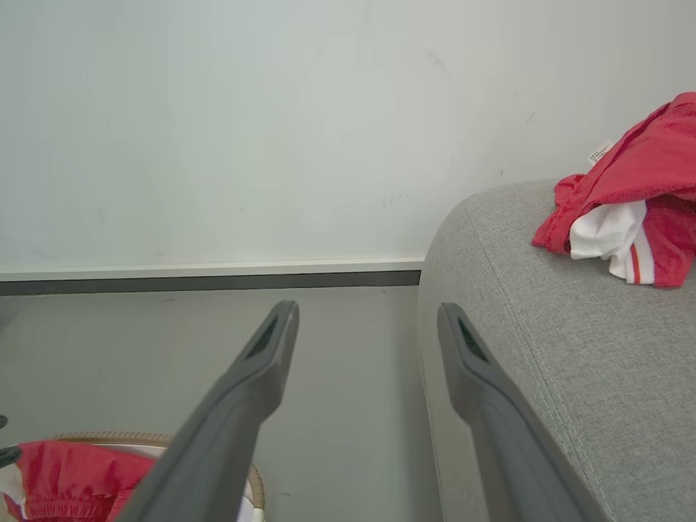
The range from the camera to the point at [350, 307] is 73.4cm.
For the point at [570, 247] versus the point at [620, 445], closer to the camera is the point at [620, 445].
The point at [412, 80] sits 54.7cm from the camera.
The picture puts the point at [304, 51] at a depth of 53.5cm.
